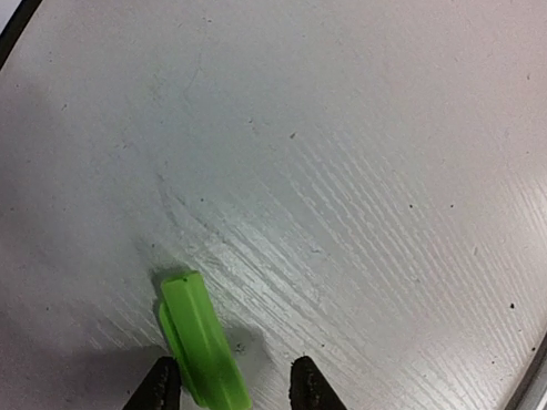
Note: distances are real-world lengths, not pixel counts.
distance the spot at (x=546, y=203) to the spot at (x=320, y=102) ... 5.9 inches
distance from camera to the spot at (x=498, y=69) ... 6.3 inches
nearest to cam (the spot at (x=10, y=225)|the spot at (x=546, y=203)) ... the spot at (x=10, y=225)
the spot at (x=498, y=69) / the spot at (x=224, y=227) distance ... 6.2 inches
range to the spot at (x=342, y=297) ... 4.7 inches
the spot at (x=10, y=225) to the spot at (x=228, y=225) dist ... 2.4 inches
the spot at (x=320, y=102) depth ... 4.7 inches
